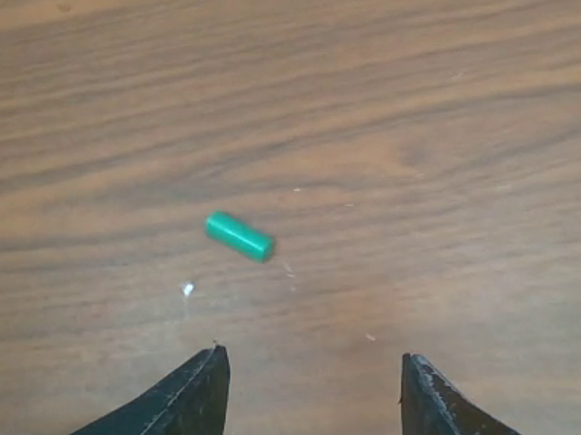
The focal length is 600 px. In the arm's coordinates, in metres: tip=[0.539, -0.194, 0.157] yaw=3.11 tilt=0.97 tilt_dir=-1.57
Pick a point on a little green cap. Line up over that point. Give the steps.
Little green cap: pixel (240, 235)
Where the gripper would land: (336, 356)
Offset right in the picture ≈ -0.044 m
Offset up in the picture ≈ 0.055 m
Picture right, in the arm's axes = (cos(yaw), sin(yaw)) = (cos(3.11), sin(3.11)) = (-1.000, 0.032)
Picture up, in the arm's axes = (-sin(yaw), cos(yaw)) = (-0.032, -1.000)
Move = offset right * picture right + offset up * picture up = -0.044 * (-1.000, 0.032) + 0.055 * (-0.032, -1.000) = (0.042, -0.056) m
New position = tip + move = (0.539, -0.194) + (0.042, -0.056) = (0.581, -0.250) m
Length of the move = sqrt(0.042^2 + (-0.056)^2) = 0.070 m
Lined up before moving (within 0.02 m)? 0.070 >= 0.02, so no
